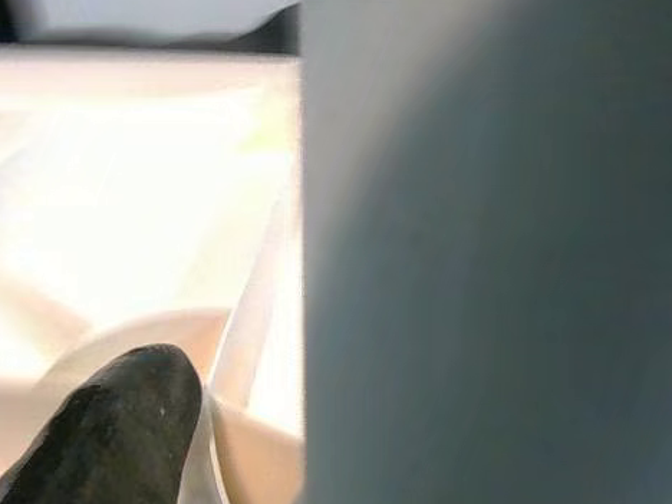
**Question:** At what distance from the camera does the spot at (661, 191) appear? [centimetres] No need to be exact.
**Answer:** 8

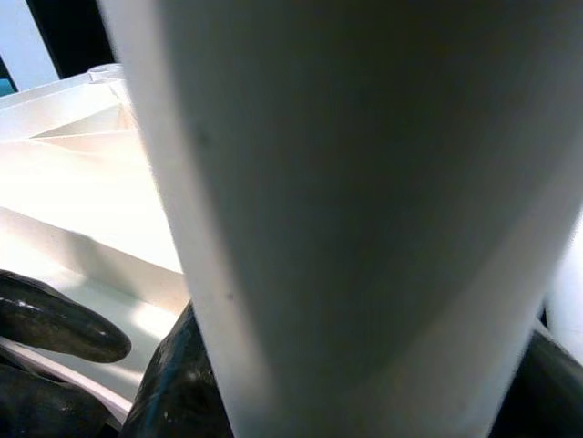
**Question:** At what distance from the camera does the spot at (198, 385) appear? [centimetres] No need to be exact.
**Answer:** 6

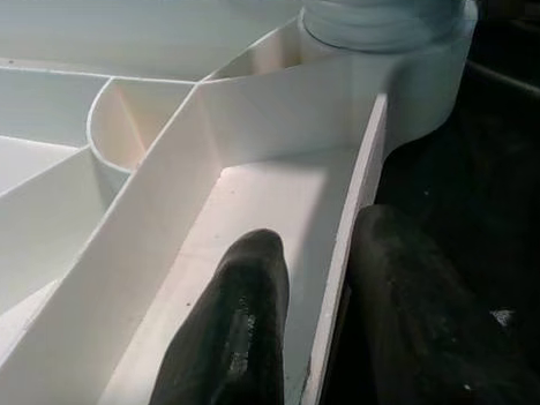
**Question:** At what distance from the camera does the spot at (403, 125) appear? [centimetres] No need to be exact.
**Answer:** 15

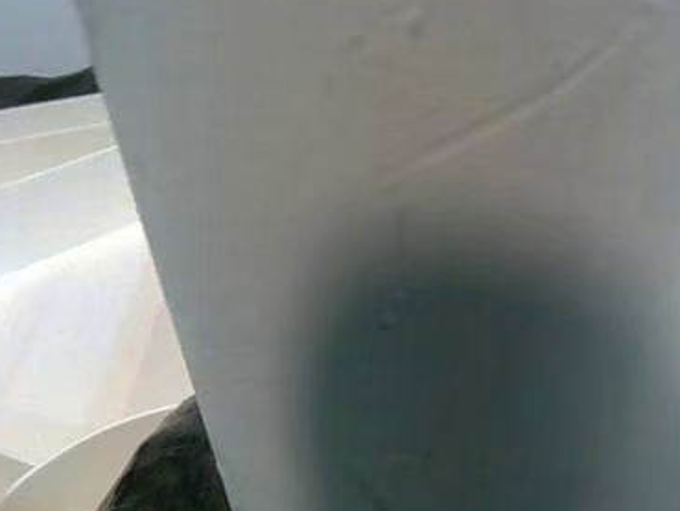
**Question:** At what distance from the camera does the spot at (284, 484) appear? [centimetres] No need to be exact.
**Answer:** 5

